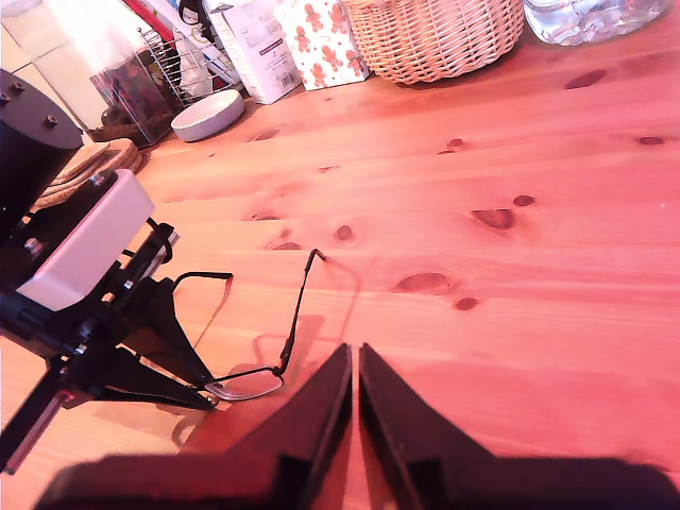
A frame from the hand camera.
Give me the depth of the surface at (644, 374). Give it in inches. 9.3 inches
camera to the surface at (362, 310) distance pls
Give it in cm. 34.3 centimetres
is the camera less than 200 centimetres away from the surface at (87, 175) yep
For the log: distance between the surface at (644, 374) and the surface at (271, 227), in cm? 34.4 centimetres
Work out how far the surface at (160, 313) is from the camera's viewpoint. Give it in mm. 295 millimetres
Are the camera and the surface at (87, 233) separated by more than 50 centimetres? nope
